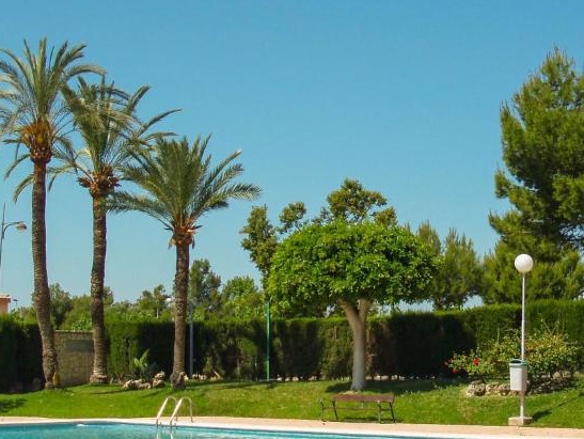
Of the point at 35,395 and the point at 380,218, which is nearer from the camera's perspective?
the point at 35,395

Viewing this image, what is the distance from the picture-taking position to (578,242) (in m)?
38.2

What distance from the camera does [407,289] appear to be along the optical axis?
90.8 feet

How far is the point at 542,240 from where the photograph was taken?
38.5 meters

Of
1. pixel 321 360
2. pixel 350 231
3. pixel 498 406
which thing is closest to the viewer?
pixel 498 406

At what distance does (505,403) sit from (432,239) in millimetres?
28620

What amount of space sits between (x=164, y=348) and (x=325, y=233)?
12518 mm

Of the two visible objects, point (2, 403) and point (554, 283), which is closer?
point (2, 403)

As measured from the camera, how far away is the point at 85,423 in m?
25.3

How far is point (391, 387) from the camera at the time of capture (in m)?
28.7

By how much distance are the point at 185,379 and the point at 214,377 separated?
3303 mm

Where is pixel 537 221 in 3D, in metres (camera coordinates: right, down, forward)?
(10.40, 0.09, 38.64)

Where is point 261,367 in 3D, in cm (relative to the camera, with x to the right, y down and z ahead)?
(-120, 579, 3576)

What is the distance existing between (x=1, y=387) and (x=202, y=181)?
36.7 ft

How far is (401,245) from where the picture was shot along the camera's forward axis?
27878mm

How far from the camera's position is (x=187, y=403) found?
29.1 meters

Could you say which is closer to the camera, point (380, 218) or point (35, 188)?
point (35, 188)

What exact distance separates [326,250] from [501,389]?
6666mm

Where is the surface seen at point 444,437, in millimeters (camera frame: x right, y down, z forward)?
(3180, 4537, 18921)

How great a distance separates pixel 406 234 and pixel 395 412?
6192 millimetres

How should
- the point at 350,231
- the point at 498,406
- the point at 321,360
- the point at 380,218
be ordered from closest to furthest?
the point at 498,406
the point at 350,231
the point at 321,360
the point at 380,218

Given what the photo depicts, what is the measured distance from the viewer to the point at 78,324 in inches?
2670

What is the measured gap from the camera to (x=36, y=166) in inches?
1305
